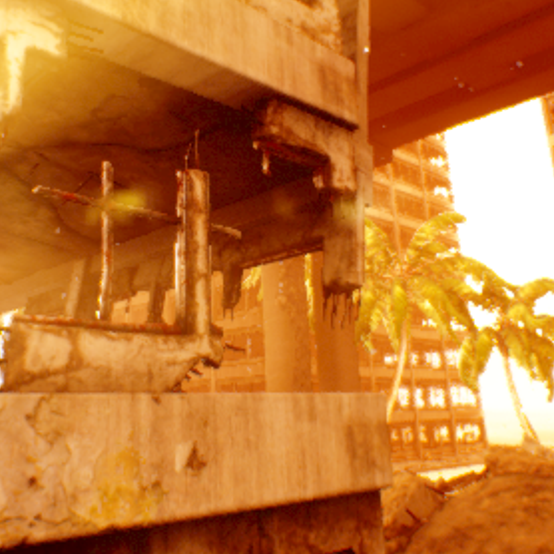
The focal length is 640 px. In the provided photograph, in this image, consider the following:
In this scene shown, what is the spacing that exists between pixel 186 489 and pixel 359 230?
3290 millimetres

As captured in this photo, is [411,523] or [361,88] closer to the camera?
[361,88]

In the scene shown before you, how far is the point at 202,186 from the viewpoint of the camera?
14.4 feet

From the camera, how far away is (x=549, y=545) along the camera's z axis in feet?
25.3

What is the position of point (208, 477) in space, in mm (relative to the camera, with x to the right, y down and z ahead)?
(-426, 1157, 3903)

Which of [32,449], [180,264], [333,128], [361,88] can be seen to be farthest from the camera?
[361,88]

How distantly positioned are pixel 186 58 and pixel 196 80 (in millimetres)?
329

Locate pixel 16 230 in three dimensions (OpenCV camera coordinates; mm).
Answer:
(-3708, -688, 8736)

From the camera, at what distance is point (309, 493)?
4.51m

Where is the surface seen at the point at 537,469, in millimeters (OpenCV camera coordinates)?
(4113, 3001, 11079)

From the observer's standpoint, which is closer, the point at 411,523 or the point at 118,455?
the point at 118,455

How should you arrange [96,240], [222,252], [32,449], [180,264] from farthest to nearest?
1. [96,240]
2. [222,252]
3. [180,264]
4. [32,449]

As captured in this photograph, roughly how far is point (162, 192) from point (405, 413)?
143 ft

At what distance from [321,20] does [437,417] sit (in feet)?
159

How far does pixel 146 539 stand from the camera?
3681mm

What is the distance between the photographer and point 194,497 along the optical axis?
381 centimetres

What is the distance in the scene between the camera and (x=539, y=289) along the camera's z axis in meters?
22.9

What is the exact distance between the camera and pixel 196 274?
4223mm

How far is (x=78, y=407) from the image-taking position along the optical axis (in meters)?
3.35

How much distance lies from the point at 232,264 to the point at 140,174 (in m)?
1.48

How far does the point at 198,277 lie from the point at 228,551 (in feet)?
5.48

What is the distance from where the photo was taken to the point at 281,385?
23.2m

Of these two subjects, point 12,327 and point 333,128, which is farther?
point 333,128
